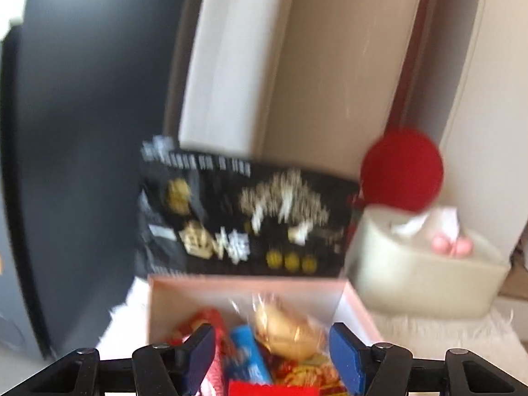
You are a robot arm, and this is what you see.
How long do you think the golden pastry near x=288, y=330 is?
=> ~70 mm.
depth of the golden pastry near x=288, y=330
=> ~263 mm.
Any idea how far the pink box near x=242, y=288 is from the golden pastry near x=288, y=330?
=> ~72 mm.
